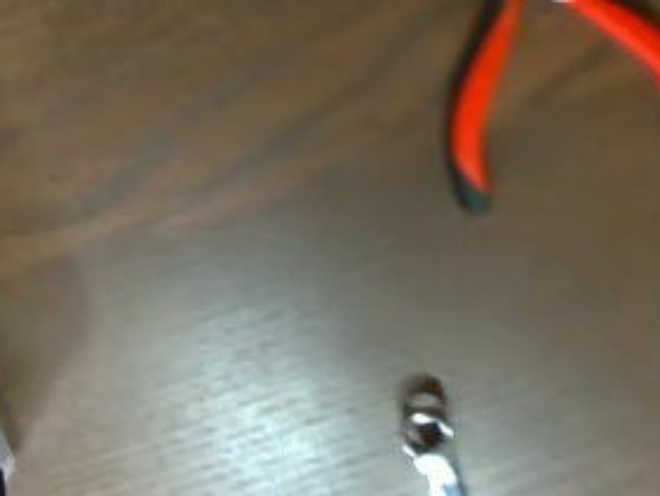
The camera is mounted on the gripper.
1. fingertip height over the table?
The fingertips are 18.3cm off the table.
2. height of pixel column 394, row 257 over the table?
Pixel column 394, row 257 is 0.0cm above the table.
